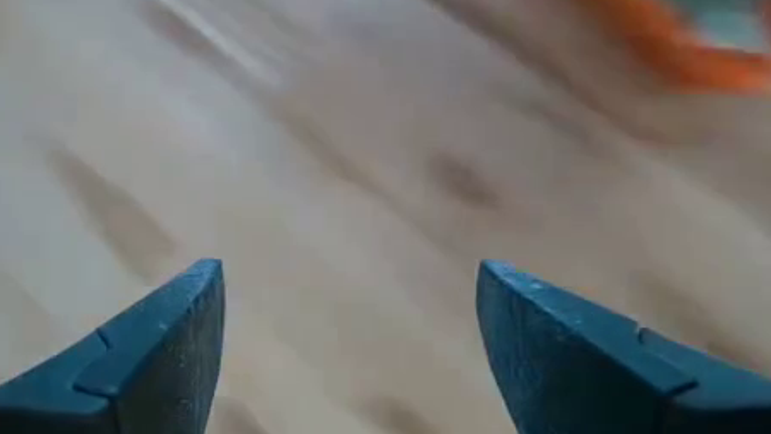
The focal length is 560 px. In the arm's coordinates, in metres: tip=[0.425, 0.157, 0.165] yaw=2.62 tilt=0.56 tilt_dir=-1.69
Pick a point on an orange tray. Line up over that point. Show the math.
Orange tray: at (701, 66)
Where the gripper would land: (410, 272)
Error right in the picture: about 0.124 m
Error up in the picture: about 0.085 m
Picture right, in the arm's axes = (cos(yaw), sin(yaw)) = (cos(2.62), sin(2.62)) = (-0.867, 0.498)
Picture up, in the arm's axes = (-sin(yaw), cos(yaw)) = (-0.498, -0.867)
Move = error right * picture right + error up * picture up = 0.124 * (-0.867, 0.498) + 0.085 * (-0.498, -0.867) = (-0.150, -0.012) m
New position = tip + move = (0.425, 0.157) + (-0.150, -0.012) = (0.275, 0.145) m
Distance to move = sqrt((-0.150)^2 + (-0.012)^2) = 0.150 m
Lined up already (within 0.02 m)? 0.150 >= 0.02, so no
